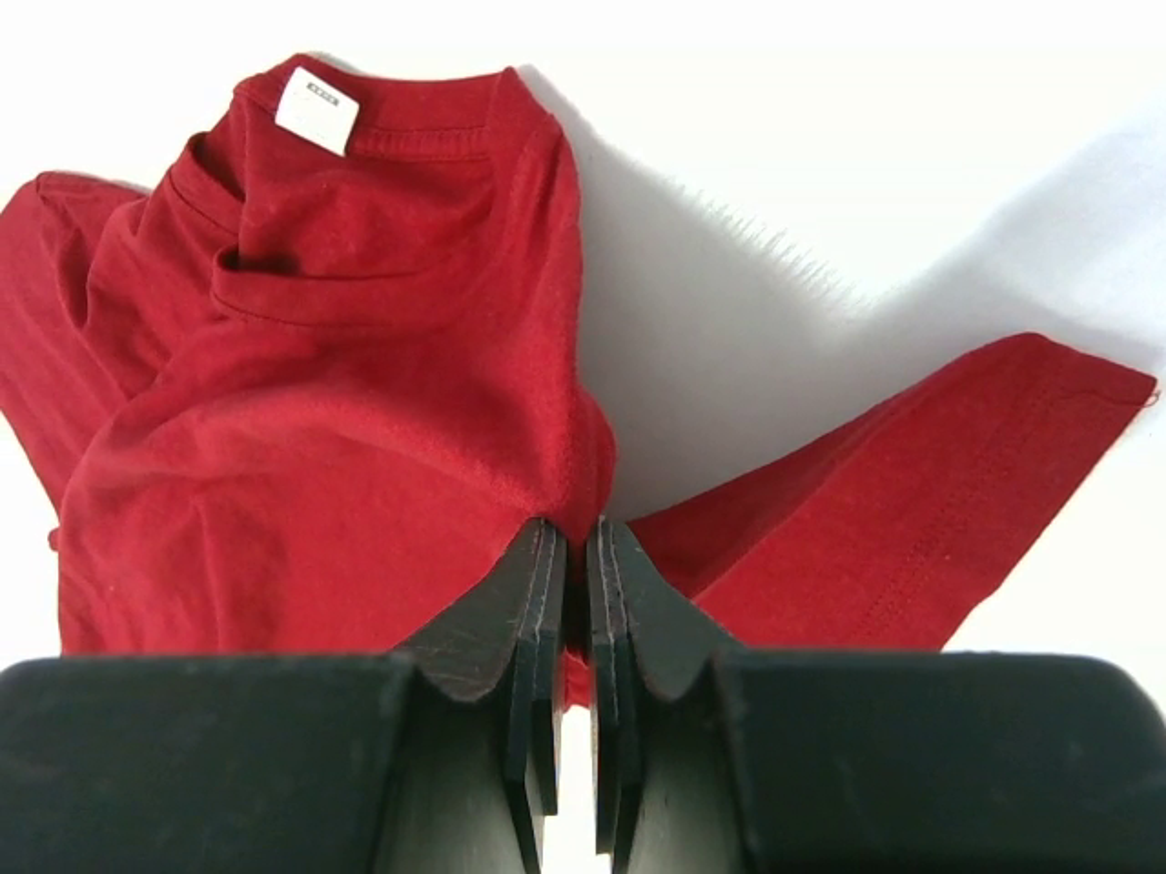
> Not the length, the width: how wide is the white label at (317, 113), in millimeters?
19 millimeters.
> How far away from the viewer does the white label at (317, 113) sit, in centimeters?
24 centimeters.
